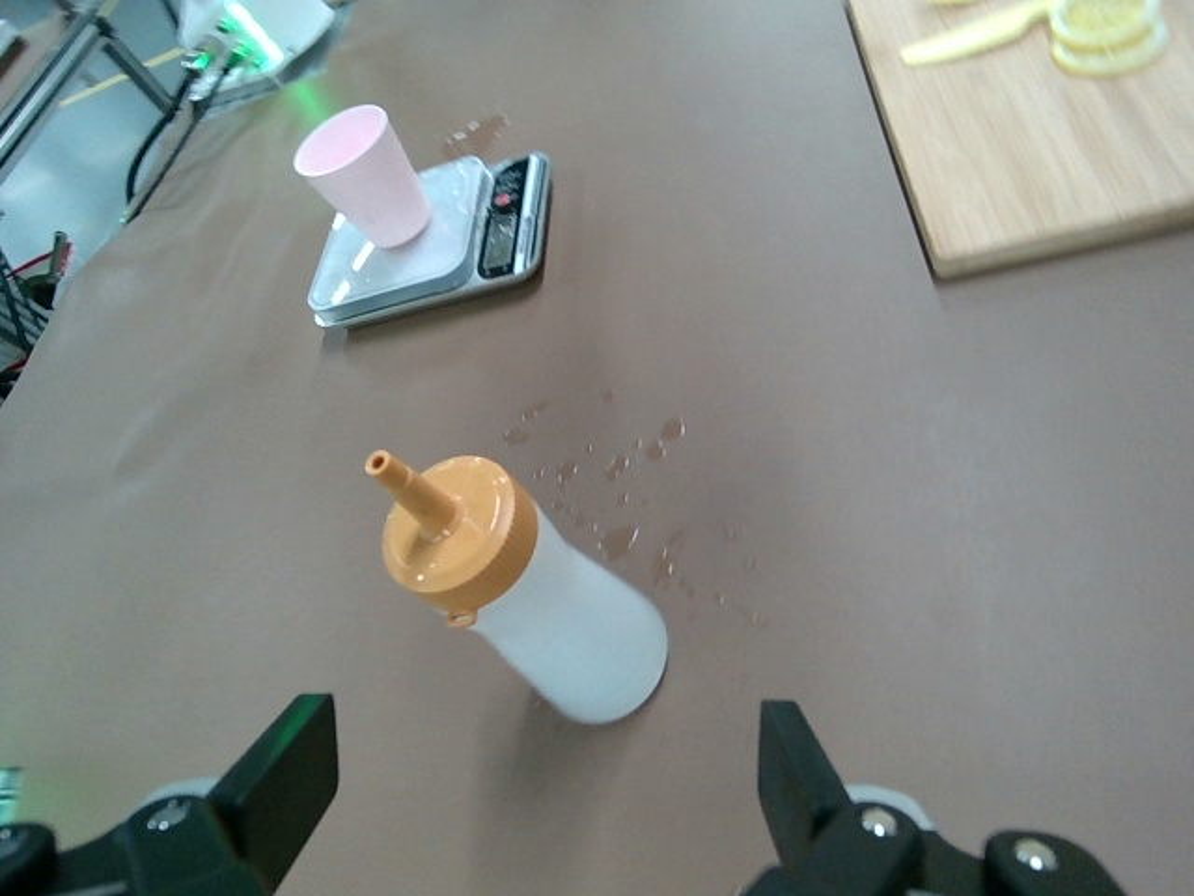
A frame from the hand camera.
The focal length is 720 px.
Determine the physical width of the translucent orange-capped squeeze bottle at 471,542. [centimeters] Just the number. 4.7
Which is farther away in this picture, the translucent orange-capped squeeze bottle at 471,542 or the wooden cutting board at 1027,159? wooden cutting board
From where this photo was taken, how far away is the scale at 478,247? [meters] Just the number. 0.560
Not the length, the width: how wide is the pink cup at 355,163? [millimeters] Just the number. 64
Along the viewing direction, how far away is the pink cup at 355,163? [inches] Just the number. 19.6
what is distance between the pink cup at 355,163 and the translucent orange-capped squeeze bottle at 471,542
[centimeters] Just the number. 37.1
